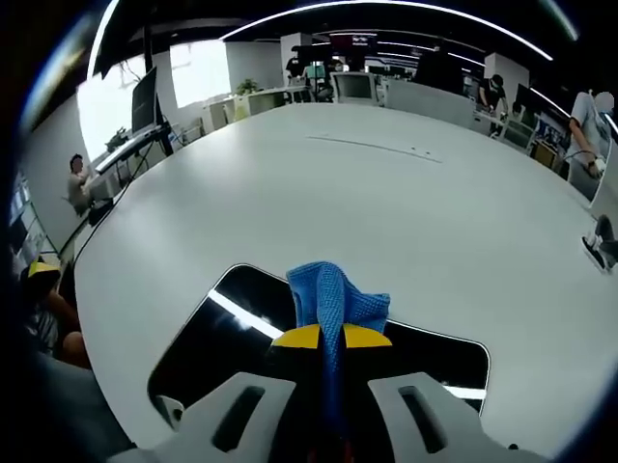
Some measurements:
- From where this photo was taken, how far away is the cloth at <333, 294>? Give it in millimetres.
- 115 millimeters.
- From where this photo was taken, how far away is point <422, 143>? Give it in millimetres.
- 414 millimeters.
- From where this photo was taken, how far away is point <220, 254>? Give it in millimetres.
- 185 millimeters.
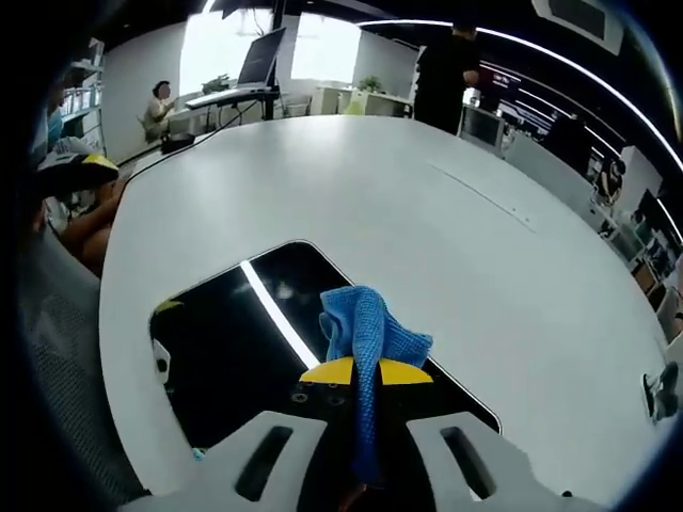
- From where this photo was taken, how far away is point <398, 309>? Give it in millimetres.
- 163 millimeters.
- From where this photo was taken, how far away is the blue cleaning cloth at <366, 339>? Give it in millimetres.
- 109 millimeters.
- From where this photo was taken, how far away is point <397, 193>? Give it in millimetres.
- 299 millimeters.
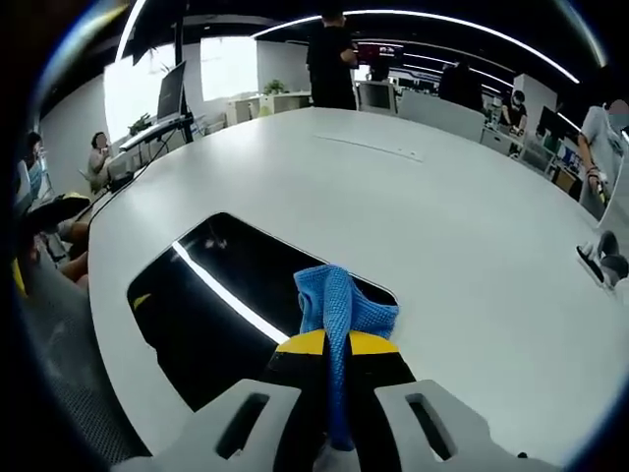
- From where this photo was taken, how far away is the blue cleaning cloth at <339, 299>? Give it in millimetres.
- 115 millimeters.
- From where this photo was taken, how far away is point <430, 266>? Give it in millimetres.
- 174 millimeters.
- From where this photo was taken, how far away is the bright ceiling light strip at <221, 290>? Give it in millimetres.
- 149 millimeters.
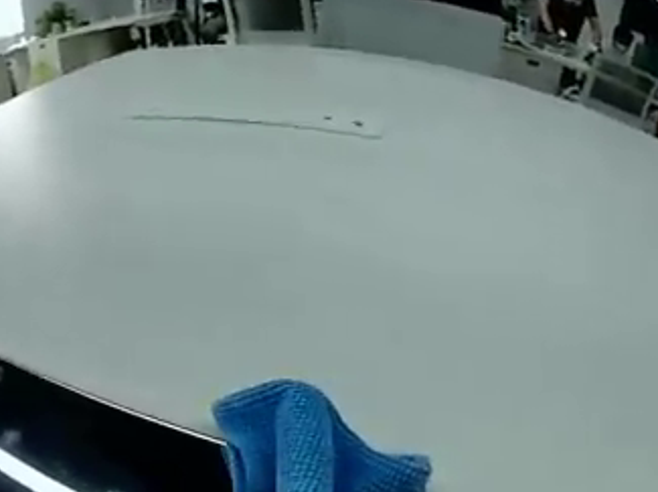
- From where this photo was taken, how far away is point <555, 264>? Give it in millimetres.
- 259 millimeters.
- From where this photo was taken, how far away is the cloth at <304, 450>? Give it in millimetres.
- 106 millimeters.
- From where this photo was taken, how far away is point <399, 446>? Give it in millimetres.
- 144 millimeters.
